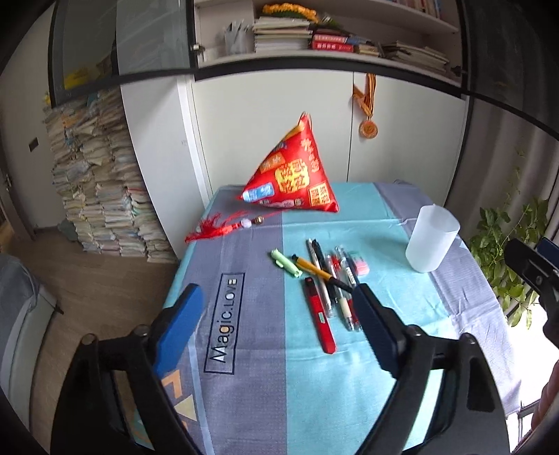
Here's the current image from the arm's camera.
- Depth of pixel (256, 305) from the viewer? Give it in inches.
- 11.4 in
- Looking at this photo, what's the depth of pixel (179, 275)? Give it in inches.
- 13.0 in
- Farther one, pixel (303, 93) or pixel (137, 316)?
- Pixel (137, 316)
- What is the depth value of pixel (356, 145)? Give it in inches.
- 26.8 in
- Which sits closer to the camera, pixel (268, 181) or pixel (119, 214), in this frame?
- Pixel (268, 181)
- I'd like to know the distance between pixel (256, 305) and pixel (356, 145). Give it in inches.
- 25.0 in
